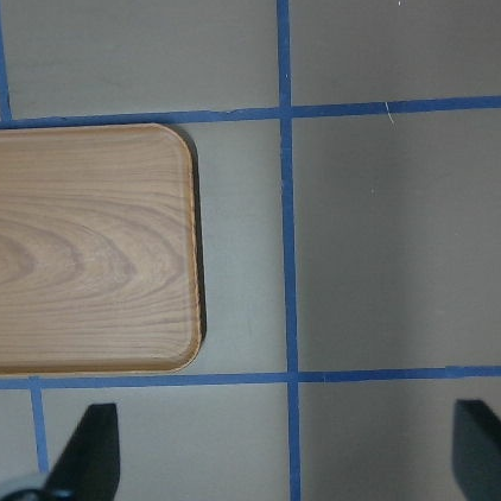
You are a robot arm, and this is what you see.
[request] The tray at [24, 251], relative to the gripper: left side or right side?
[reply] left
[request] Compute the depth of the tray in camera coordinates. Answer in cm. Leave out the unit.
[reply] 49.9
